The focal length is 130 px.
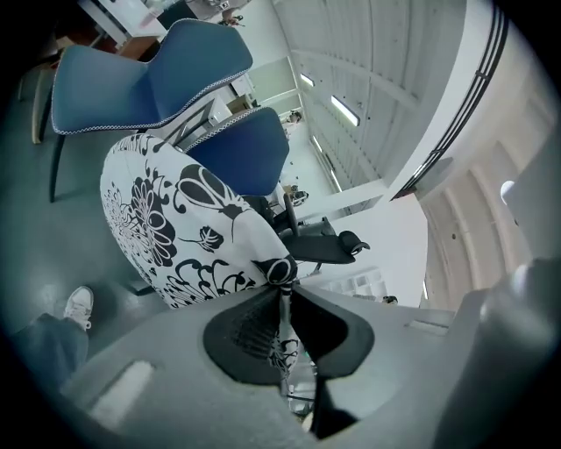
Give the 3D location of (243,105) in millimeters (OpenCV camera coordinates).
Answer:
(-696, -2118, 1892)

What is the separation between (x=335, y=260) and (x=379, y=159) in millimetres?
2790

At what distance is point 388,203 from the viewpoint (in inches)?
106.92

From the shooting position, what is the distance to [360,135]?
252.6cm

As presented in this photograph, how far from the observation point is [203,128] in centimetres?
67.2

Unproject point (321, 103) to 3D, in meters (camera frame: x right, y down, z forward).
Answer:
(1.354, -4.095, 3.530)

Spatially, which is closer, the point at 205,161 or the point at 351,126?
the point at 205,161

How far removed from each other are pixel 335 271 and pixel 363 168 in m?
2.458

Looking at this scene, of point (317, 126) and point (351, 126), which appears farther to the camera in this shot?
point (317, 126)

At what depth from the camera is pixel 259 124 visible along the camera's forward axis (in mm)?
356

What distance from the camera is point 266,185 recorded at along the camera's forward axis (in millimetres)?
624

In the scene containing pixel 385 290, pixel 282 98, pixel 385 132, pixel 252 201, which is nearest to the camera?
pixel 252 201

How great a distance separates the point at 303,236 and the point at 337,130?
4205 millimetres

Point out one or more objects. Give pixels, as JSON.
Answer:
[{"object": "cushion", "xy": [166, 219]}]

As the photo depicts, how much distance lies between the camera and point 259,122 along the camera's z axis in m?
0.348

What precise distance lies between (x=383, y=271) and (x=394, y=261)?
35.7 cm

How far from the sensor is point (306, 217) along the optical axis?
2.347m

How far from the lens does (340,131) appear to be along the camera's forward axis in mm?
3423
